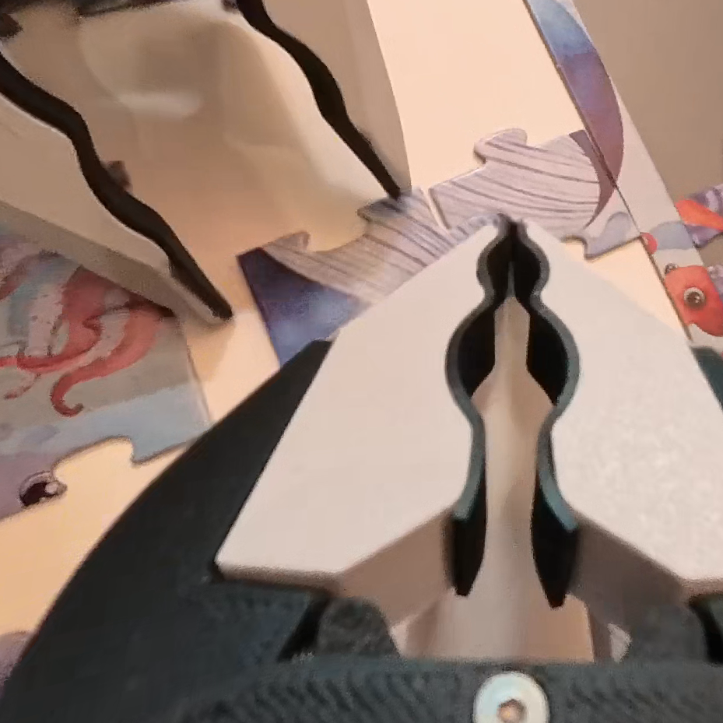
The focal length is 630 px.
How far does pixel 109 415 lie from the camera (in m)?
0.155

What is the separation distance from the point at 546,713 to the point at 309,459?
0.040 m

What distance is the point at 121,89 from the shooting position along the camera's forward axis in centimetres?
16.4

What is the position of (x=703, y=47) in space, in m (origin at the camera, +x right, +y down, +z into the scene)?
(0.102, -0.095, 0.159)

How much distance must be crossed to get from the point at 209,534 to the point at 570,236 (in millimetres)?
116

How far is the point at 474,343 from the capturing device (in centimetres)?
10.0

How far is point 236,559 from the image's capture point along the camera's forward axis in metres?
0.073

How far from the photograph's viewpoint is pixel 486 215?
156 mm

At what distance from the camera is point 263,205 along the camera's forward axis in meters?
0.159

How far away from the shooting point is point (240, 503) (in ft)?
0.259

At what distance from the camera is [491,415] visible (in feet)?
0.493

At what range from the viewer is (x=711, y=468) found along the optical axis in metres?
0.069

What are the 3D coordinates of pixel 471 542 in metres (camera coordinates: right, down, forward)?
(0.014, 0.021, 0.077)

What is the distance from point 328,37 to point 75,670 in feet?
0.337

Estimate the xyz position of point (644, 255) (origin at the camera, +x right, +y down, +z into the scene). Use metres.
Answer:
(0.076, -0.029, 0.153)
